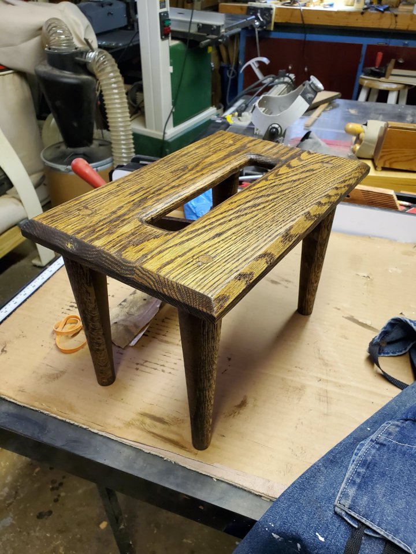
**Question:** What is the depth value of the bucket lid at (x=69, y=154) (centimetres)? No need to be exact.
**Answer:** 225 centimetres.

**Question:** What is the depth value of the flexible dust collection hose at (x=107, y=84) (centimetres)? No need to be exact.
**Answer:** 211 centimetres.

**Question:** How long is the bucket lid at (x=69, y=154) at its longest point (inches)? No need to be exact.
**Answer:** Roughly 12 inches.

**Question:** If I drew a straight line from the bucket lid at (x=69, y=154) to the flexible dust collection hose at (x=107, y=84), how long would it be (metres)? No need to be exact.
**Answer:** Straight line: 0.33 metres.

